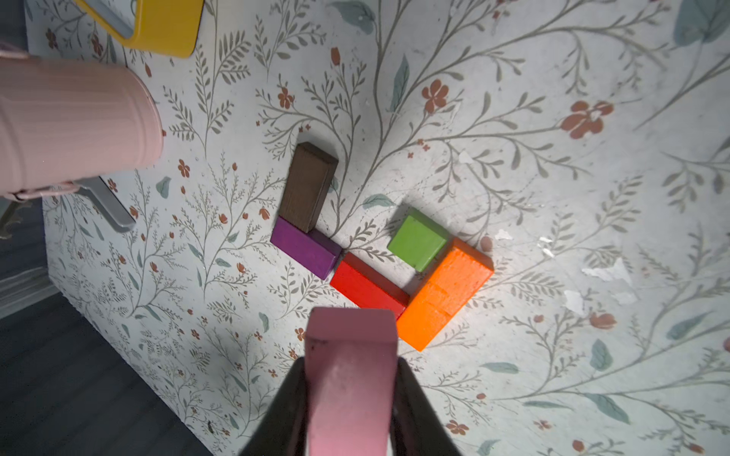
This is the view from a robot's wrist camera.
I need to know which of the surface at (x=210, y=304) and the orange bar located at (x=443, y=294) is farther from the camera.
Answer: the surface at (x=210, y=304)
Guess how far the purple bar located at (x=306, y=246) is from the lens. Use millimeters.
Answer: 211 millimeters
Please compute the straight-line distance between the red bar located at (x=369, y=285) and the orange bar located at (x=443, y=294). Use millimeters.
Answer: 56 millimeters
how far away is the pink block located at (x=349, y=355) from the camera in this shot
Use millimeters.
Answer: 77 millimeters
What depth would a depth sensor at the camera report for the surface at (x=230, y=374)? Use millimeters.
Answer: 368 millimeters
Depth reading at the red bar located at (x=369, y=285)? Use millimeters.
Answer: 202 millimeters
